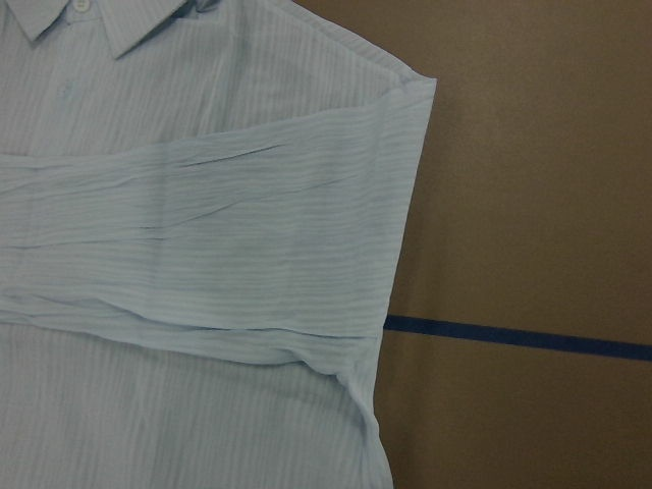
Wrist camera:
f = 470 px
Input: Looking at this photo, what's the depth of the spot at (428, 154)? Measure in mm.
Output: 323
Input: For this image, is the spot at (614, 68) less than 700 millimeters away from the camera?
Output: yes
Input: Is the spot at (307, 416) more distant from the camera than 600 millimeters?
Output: no
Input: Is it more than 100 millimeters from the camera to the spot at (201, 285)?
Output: yes
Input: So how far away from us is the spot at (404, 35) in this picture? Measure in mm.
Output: 339
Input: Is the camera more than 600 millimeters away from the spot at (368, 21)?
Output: no
